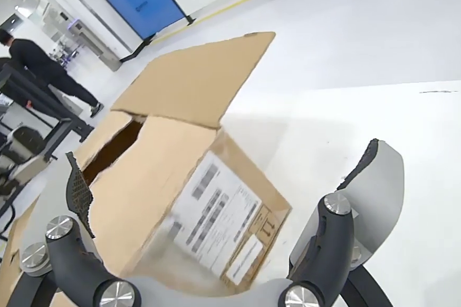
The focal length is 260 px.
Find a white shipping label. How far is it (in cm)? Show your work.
Location: (208, 219)
Opposite edges: (188, 253), (237, 176)
Size in the image = sqrt((237 - 188)^2 + (253 - 176)^2) = 91 px
Actual size ≈ 8.0 cm
Depth = focal length * actual size / size in the image = 260 * 8.0 / 91 = 22.9 cm
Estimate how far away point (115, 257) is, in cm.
20.8
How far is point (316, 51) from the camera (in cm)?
154.2
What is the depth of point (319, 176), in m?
0.31
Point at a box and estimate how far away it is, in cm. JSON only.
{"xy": [182, 210], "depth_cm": 21.3}
